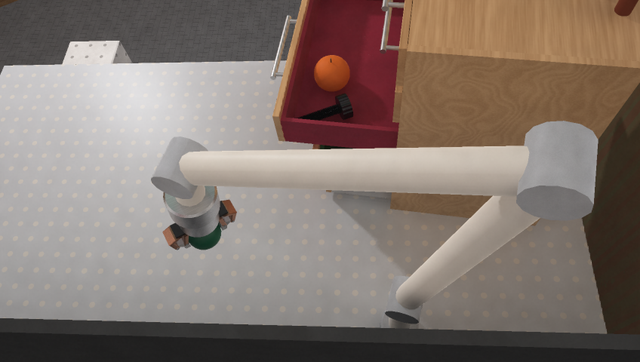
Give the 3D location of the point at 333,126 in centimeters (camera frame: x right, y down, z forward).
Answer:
(2.5, -9.7, 91.7)

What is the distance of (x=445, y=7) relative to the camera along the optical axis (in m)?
0.729

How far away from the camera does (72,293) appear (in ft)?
3.571

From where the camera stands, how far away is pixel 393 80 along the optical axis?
1036mm

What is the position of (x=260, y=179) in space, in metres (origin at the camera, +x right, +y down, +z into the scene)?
(-0.066, -0.001, 0.564)

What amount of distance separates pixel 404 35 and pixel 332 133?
0.858ft

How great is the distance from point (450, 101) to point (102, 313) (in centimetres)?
80.9

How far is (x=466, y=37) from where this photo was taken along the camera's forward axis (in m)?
0.700

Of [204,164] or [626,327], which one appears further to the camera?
[626,327]

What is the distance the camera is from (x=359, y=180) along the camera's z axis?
1.622 feet

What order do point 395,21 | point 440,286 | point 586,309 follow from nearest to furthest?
point 440,286, point 586,309, point 395,21

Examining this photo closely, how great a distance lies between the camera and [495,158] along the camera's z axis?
42.4 centimetres

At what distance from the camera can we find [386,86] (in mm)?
1030

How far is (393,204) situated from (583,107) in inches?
18.05

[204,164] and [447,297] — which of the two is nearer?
[204,164]

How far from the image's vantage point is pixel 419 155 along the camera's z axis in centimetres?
46.3

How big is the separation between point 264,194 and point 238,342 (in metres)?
0.476

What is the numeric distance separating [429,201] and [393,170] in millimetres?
620

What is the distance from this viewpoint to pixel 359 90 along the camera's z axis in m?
1.031

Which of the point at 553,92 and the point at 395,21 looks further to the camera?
the point at 395,21

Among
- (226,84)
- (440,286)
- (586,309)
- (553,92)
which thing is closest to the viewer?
(440,286)

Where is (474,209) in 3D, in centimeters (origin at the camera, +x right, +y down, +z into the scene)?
(31.9, 5.9, 106.5)

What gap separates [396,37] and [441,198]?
354 mm
